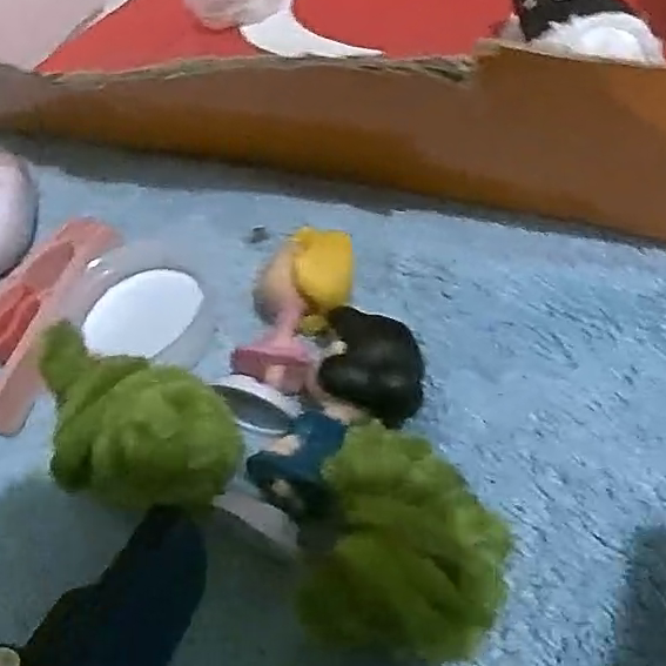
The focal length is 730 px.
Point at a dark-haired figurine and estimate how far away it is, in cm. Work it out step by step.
Location: (371, 371)
Opposite edges: (289, 515), (397, 319)
Apparent span = √((397 - 289)² + (515 - 319)²) = 224 px
True span ≈ 4.3 cm
Distance from the camera = focal length × true span / apparent span = 730 × 4.3 / 224 = 14.0 cm
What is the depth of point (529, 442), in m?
0.140
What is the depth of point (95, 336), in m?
0.159
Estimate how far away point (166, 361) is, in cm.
14.3
